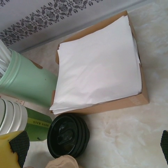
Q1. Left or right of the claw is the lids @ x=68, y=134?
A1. left

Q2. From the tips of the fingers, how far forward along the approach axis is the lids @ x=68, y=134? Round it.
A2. 15 centimetres

